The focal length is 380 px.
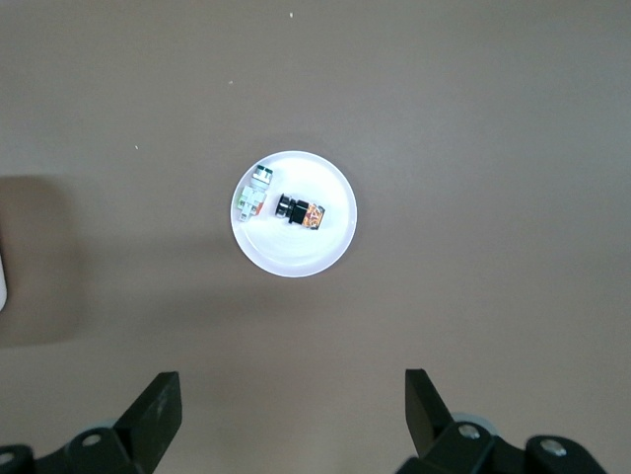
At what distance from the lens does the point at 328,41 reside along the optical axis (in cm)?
55.1

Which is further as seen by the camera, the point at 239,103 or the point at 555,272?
the point at 555,272

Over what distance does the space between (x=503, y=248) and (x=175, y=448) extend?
0.614m

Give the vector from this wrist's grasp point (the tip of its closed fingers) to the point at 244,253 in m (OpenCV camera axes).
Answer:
(-0.102, -0.037, 0.418)

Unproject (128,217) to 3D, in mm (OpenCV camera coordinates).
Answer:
(-284, -31, 570)

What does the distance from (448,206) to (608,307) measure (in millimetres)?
316

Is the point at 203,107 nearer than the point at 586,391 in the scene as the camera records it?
Yes

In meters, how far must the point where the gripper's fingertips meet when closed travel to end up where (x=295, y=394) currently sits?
0.487

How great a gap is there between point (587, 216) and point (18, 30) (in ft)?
2.906

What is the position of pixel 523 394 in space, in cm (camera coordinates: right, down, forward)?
(33.9, 25.7, 62.4)

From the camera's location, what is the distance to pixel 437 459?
9.1 cm

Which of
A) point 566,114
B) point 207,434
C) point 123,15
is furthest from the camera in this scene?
point 207,434

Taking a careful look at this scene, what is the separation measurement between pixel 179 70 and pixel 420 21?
1.171ft

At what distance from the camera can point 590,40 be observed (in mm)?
562

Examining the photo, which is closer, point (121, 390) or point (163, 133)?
point (163, 133)

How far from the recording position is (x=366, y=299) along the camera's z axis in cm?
59.7

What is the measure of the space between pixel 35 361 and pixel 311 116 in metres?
0.571

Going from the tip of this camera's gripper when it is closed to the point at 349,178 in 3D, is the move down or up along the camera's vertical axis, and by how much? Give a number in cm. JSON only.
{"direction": "up", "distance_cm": 15.0}

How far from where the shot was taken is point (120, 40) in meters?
0.541

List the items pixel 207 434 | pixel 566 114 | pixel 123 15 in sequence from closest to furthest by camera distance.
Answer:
pixel 123 15
pixel 566 114
pixel 207 434

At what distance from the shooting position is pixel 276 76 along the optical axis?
0.554 meters

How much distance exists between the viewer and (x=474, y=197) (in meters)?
0.584

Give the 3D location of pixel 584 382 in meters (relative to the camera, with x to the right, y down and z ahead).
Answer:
(0.441, 0.238, 0.625)

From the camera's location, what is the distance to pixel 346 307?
597mm

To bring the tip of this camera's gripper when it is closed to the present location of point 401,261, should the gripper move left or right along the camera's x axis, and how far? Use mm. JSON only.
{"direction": "right", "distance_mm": 141}

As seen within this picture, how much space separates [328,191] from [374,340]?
245mm

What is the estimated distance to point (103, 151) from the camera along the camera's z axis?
55.8 cm
